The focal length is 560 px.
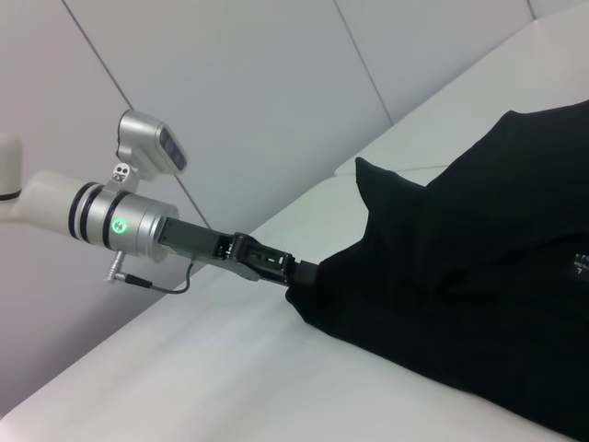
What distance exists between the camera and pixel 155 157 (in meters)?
0.540

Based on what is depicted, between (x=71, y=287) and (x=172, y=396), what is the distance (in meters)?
0.368

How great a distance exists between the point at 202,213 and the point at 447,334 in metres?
0.594

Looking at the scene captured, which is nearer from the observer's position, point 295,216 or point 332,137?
point 295,216

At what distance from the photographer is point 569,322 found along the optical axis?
33.9cm

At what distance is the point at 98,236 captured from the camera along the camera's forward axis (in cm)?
50.3

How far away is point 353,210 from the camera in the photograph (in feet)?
2.427

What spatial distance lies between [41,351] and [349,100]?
64.9 centimetres

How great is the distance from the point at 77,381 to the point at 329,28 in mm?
692

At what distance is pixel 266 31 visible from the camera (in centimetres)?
93.5

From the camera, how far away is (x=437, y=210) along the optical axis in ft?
1.829

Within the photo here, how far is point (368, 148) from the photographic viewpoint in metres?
0.979

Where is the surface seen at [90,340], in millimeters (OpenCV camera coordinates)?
(-316, 178, 848)

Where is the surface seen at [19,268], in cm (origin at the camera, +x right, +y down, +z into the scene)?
(-39.9, 6.6, 80.0)

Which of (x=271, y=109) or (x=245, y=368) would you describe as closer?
(x=245, y=368)

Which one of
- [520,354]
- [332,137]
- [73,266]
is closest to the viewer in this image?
[520,354]

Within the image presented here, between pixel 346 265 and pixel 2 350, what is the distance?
1.804 feet

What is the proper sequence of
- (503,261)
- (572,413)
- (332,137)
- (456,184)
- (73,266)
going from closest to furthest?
(572,413) < (503,261) < (456,184) < (73,266) < (332,137)

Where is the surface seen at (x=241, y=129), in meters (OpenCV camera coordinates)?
(-0.098, -0.155, 0.931)

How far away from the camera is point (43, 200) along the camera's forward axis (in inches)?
19.61

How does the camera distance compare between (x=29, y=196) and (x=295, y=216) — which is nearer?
(x=29, y=196)

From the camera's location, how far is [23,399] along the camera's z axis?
0.810 meters

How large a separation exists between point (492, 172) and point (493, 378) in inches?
12.40
